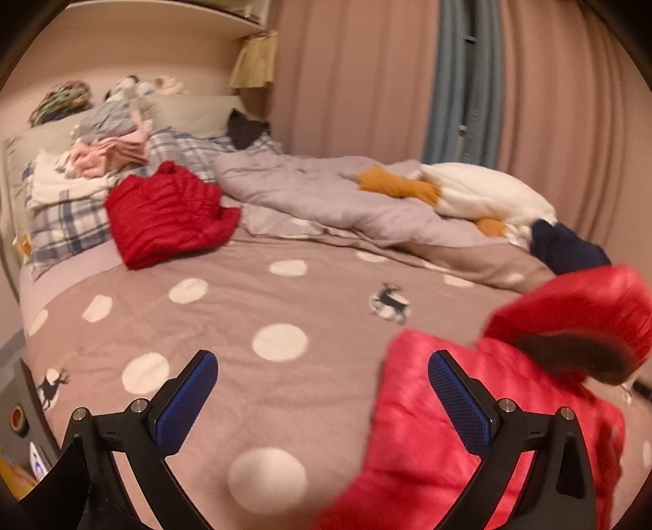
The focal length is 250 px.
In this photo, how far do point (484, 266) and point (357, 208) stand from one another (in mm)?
344

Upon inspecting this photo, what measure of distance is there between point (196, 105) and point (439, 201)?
1237mm

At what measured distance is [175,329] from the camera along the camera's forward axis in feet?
1.038

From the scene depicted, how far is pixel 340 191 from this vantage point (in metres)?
0.789

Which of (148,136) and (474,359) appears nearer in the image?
(474,359)

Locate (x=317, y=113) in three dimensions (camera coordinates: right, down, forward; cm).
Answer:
(-4.2, -100.5, 127.8)

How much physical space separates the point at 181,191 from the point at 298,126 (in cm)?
112.7

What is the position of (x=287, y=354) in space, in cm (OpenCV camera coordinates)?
(-4.7, 9.3, 30.6)

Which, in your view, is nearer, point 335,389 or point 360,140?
point 335,389

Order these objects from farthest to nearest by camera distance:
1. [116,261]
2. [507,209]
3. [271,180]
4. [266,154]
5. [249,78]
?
[249,78] > [266,154] > [271,180] > [507,209] > [116,261]

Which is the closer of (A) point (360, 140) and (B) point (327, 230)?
(B) point (327, 230)

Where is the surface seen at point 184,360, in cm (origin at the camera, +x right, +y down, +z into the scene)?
(-17.8, 10.1, 27.5)

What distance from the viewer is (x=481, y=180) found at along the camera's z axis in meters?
0.614

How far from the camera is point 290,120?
1.357 metres

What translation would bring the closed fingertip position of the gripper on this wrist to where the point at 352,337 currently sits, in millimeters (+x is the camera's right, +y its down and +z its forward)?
(38, 44, 211)

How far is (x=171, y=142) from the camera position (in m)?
0.727

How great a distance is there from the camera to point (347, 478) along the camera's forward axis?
179mm

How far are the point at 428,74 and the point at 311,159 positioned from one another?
810 mm

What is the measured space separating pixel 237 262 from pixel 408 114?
1.215 metres

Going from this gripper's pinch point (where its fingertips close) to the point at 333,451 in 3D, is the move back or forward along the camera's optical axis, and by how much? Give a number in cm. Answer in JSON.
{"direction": "forward", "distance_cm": 7.3}

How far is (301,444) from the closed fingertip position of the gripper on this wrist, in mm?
147

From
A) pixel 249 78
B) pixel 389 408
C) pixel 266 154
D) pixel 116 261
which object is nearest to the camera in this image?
pixel 389 408

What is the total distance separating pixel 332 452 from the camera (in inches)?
7.96

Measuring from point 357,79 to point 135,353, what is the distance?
5.079 ft

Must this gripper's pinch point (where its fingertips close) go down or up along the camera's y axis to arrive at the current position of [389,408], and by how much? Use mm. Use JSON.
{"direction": "down", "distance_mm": 82}

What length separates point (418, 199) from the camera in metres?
0.676

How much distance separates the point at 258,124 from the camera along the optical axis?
1.173 metres
